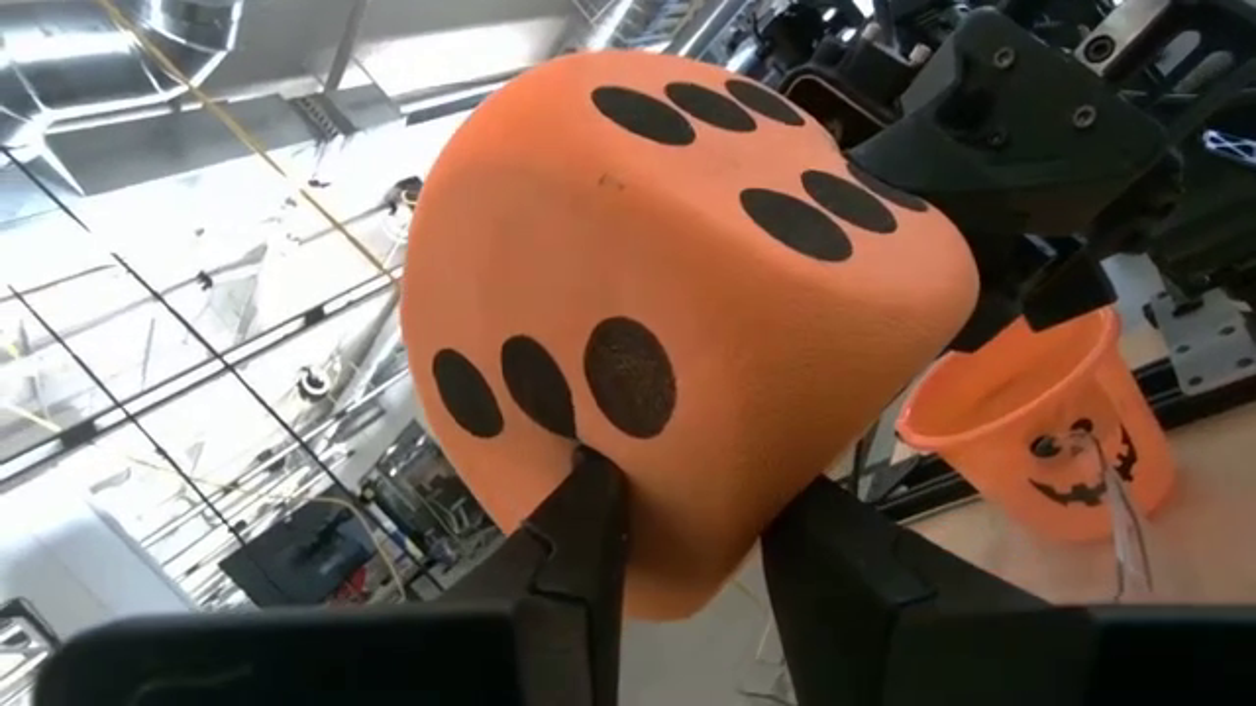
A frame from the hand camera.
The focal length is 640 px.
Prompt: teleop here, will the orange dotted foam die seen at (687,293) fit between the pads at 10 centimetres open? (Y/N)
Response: Y.

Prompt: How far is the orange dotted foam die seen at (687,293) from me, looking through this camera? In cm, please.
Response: About 7.9 centimetres.

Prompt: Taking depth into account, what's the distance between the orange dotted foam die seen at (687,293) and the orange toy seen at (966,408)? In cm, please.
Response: About 46.2 centimetres.

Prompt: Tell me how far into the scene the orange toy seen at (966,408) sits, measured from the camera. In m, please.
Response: About 0.470 metres.

